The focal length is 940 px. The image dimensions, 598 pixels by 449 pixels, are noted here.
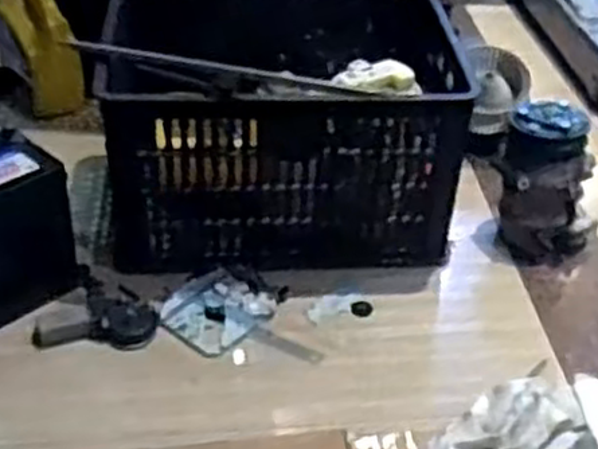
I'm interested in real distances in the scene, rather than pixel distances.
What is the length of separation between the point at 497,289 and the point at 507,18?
3.210ft

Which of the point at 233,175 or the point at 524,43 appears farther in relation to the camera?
the point at 524,43

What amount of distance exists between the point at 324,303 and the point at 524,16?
3.746ft

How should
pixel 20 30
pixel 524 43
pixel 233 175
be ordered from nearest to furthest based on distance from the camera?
pixel 233 175 < pixel 20 30 < pixel 524 43

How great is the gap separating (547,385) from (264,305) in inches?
17.05

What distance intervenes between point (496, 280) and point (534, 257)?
3.18 inches

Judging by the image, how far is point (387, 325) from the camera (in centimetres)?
129.1

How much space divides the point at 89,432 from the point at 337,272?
1.432 feet

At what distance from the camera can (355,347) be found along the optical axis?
4.110ft

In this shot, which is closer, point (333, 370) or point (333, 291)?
point (333, 370)

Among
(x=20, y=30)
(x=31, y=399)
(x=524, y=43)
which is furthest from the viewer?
(x=524, y=43)

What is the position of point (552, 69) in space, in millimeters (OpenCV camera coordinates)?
(533, -326, 1947)

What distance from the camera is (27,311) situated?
1292 mm

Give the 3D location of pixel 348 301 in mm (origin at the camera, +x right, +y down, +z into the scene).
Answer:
(70, 108, 1317)

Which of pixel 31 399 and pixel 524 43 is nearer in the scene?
pixel 31 399

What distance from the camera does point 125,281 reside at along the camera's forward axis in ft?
4.390

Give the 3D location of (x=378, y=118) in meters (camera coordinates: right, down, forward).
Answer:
(0.107, -0.142, 1.258)

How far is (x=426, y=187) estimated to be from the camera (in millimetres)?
1322

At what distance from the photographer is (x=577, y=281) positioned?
4.528 ft

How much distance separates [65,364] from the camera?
1212 mm

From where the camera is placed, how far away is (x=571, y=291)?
1364 mm

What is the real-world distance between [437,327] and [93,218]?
56.3 centimetres

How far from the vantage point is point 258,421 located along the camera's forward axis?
44.56 inches
